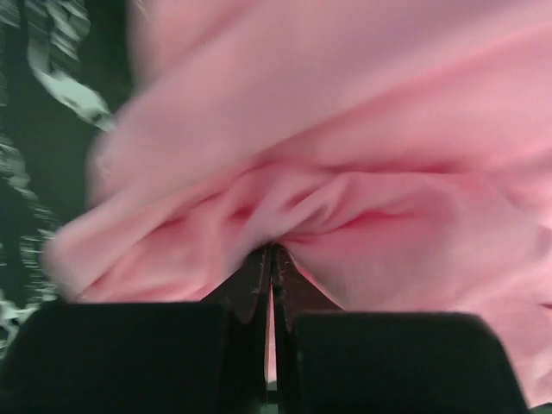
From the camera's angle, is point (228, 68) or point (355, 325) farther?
point (228, 68)

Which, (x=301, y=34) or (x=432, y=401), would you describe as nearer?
(x=432, y=401)

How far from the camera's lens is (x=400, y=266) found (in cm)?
14.6

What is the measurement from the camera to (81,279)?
6.56 inches

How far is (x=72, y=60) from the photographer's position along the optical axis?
0.14 m

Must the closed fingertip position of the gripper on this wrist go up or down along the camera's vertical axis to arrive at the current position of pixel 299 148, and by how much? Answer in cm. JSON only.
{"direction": "up", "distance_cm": 4.6}

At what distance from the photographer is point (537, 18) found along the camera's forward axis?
0.402 ft

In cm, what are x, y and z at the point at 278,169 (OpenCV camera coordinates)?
(0.0, -1.8, 14.5)

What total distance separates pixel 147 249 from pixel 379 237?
108 mm

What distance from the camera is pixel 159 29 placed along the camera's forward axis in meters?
0.14

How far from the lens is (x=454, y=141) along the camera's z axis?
0.465ft

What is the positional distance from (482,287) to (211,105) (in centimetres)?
14.9

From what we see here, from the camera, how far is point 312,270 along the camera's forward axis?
14.2cm

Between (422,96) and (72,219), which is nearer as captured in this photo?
(422,96)

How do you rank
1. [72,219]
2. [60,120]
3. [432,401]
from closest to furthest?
[432,401] < [60,120] < [72,219]

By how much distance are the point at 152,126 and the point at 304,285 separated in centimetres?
9.9

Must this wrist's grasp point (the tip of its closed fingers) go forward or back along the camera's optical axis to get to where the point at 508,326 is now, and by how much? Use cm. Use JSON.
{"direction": "forward", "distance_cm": 2.5}

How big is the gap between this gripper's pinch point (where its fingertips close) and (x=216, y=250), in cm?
2.6

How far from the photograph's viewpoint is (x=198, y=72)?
0.14m

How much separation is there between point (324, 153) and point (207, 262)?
7.2 centimetres

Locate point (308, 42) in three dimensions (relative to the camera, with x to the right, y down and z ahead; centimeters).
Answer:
(1.2, -6.6, 13.1)

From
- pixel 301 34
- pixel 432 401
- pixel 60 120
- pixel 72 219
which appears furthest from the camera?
pixel 72 219

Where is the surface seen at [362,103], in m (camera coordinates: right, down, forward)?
(0.034, -0.043, 0.135)

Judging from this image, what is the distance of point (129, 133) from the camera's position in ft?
0.49

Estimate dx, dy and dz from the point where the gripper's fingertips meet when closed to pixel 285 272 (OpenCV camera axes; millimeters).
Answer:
(4, 0, -45)

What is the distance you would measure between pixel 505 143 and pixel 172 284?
0.16 meters

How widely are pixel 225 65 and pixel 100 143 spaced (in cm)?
7.4
